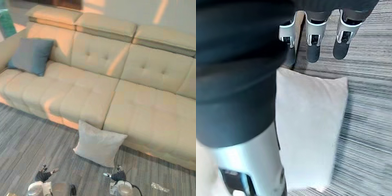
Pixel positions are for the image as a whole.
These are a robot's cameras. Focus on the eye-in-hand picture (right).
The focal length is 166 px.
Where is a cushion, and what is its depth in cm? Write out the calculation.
Pixel: (309, 128)
Edges: (309, 187), (312, 76)
Span in pixels = √((312 - 309)² + (187 - 76)²) = 111 px
Physical span ≈ 35.1 cm
Distance from the camera = focal length · physical span / span in pixels = 166 · 35.1 / 111 = 52.5 cm
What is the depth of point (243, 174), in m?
0.065
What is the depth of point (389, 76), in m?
0.542
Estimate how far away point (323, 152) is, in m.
0.540
